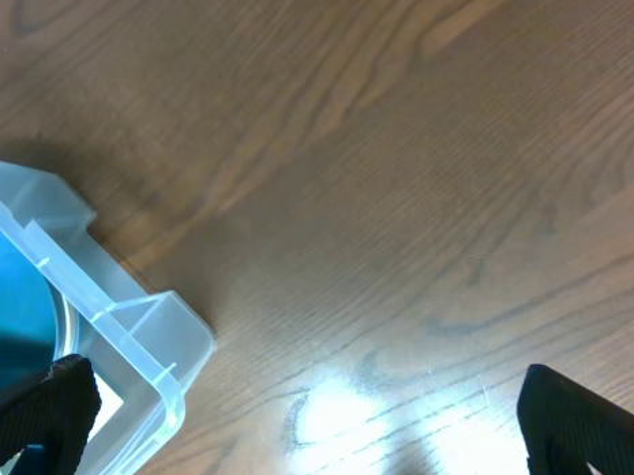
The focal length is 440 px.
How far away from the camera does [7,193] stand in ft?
0.977

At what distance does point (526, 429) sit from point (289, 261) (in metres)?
0.310

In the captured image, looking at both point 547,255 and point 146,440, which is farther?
point 547,255

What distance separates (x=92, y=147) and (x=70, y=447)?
0.381 m

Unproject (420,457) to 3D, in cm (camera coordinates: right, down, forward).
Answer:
(9.2, 19.7, 39.7)

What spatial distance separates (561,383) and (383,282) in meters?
0.307

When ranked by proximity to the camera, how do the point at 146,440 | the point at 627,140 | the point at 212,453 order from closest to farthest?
1. the point at 146,440
2. the point at 627,140
3. the point at 212,453

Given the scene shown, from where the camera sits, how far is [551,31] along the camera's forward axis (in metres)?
0.353

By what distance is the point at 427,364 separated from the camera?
389 millimetres

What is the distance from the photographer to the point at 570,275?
0.368m

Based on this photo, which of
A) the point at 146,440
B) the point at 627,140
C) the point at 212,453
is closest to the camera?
the point at 146,440

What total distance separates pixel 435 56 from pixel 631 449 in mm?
355

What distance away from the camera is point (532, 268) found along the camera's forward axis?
37.1 centimetres

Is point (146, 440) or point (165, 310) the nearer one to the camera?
point (146, 440)

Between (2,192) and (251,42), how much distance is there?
0.229 meters

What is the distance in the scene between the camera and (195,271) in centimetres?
40.6

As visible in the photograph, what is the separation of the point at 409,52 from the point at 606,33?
5.91 inches

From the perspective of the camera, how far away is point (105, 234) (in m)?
0.414

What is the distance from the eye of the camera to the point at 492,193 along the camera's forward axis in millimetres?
370

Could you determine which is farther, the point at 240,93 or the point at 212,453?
the point at 212,453

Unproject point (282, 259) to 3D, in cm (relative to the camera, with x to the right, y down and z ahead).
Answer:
(-3.1, 2.0, 39.6)

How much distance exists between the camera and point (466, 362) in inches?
15.15

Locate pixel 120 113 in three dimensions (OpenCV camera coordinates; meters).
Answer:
(-0.182, -0.115, 0.401)
